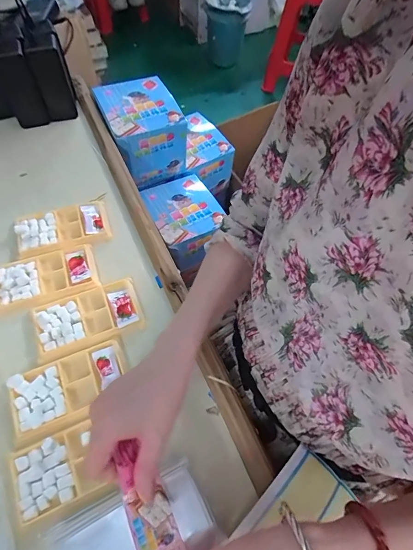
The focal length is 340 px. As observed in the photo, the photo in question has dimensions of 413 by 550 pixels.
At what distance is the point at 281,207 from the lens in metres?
0.296

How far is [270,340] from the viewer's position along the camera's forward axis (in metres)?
0.304

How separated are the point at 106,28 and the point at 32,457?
6.984 ft

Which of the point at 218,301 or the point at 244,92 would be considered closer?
the point at 218,301

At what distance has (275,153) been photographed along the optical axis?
12.30 inches

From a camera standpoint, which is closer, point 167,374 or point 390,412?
point 390,412

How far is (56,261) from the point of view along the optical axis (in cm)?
49.2

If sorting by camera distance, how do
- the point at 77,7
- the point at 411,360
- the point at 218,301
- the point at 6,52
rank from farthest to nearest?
the point at 77,7
the point at 6,52
the point at 218,301
the point at 411,360

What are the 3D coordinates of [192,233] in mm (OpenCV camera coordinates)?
(-28, -82, 680)

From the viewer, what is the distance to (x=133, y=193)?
566 millimetres

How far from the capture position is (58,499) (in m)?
0.347

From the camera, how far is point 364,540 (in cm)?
25.1

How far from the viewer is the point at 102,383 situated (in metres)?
0.404

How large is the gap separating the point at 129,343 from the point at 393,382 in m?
0.312

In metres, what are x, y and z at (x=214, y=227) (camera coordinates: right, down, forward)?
(0.015, -0.096, 0.693)

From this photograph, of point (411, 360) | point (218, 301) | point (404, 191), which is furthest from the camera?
point (218, 301)

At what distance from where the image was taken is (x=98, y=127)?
0.628 m

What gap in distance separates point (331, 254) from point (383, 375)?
8.7 centimetres

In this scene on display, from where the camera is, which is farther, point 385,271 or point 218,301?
point 218,301

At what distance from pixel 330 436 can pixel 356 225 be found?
167 millimetres

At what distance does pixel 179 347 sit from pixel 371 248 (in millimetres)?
186

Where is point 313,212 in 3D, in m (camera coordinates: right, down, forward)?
(0.073, -0.043, 0.236)

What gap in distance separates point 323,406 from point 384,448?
48 mm
